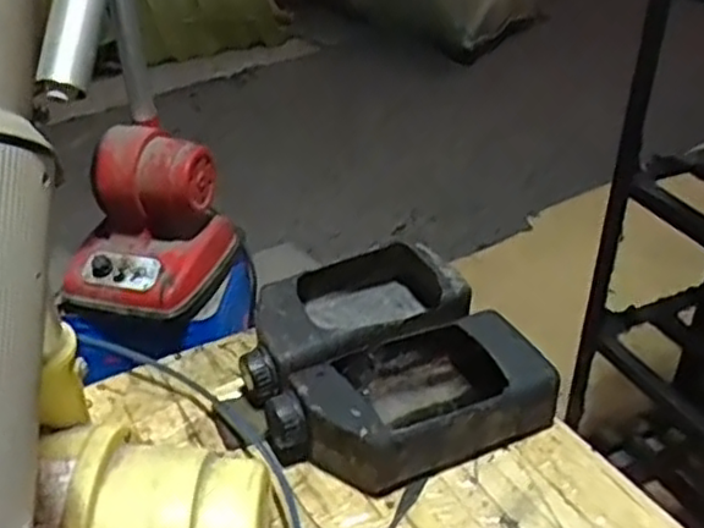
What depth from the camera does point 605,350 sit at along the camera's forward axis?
1022 millimetres

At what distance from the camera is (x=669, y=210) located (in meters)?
0.90

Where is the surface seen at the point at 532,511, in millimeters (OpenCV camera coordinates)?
(138, 190, 613)

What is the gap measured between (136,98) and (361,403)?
0.63 m

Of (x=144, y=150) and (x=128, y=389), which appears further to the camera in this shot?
(x=144, y=150)

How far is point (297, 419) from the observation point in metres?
0.63

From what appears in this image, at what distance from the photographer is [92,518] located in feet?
1.15

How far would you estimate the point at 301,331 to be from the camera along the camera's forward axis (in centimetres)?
69.7

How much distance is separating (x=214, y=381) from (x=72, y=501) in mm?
381

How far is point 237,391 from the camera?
713mm

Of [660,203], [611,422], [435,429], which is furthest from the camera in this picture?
[611,422]

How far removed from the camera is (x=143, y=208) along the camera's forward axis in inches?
41.49

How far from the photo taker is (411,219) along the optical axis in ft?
6.37

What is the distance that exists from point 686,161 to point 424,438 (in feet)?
1.84

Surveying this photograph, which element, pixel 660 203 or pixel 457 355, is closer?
pixel 457 355

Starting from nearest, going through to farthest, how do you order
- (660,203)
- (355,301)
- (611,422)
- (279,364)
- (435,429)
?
(435,429), (279,364), (355,301), (660,203), (611,422)

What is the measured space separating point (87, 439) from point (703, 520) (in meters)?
1.07

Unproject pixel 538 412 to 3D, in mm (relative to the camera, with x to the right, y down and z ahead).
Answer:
(155, 124, 664)

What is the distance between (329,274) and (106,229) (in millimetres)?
427

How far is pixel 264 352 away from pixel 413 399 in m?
0.14

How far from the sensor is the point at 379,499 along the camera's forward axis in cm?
62.2

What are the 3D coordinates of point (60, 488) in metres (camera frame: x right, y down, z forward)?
(-0.130, 0.100, 0.355)
